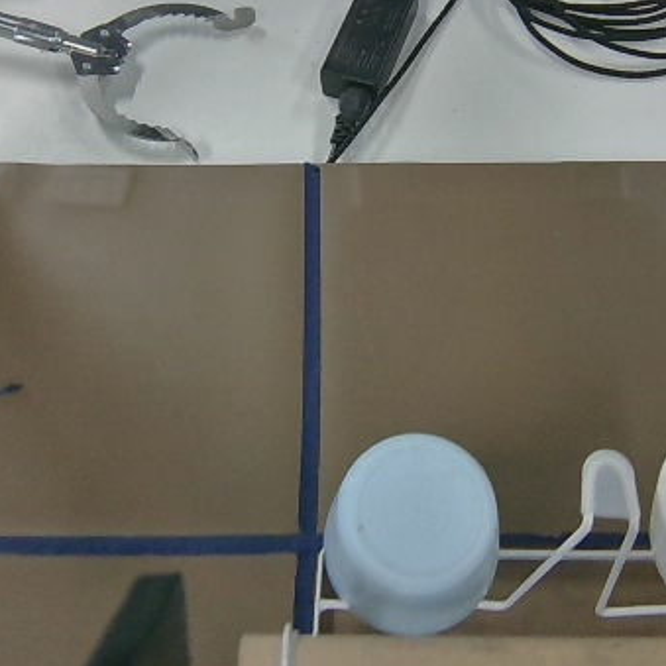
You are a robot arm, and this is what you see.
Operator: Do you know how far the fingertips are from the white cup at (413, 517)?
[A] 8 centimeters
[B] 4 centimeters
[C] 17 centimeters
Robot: C
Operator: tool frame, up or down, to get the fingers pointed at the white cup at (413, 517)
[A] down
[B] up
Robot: A
